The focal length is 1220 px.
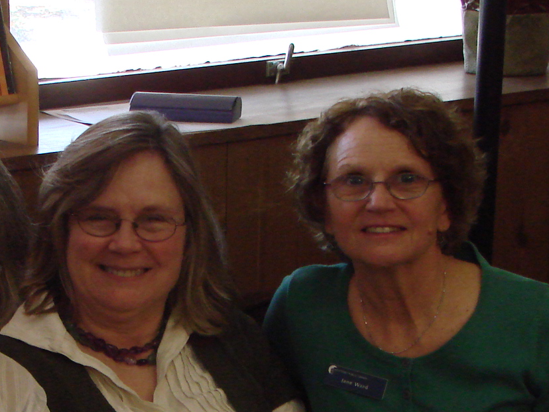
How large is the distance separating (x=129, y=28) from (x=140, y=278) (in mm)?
1181

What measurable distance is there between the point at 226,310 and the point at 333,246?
0.78ft

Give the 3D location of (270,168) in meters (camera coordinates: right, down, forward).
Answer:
(-0.01, -0.07, 2.41)

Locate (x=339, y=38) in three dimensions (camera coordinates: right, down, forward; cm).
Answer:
(16, -42, 323)

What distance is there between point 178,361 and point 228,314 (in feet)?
0.41

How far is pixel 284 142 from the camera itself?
243 cm

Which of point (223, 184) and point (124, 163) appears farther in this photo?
point (223, 184)

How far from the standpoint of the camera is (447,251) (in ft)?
6.57

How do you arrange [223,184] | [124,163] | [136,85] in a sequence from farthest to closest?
[136,85] > [223,184] > [124,163]

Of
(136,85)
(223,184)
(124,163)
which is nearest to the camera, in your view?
(124,163)

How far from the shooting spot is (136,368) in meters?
1.78

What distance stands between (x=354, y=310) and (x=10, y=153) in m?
0.64

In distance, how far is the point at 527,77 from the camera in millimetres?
3034

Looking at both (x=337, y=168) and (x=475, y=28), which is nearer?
(x=337, y=168)

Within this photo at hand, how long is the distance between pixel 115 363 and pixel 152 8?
49.4 inches

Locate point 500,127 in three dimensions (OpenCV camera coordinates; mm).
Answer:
(492, -168, 2800)

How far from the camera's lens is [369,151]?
1904 millimetres

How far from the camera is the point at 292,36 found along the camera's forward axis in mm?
3126

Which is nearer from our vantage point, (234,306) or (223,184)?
(234,306)

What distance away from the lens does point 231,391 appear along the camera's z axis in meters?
1.81

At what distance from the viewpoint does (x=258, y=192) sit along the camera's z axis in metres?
2.40

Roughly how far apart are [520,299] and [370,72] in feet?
4.51

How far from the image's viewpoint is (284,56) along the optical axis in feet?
9.97
